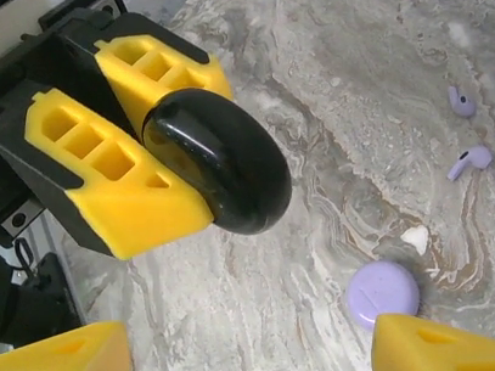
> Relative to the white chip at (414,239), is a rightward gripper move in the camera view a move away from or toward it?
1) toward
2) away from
1
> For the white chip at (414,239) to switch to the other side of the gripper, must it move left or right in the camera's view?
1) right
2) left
2
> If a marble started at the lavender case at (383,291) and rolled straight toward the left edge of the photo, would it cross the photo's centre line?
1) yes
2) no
1
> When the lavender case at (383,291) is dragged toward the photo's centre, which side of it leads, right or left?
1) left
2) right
1
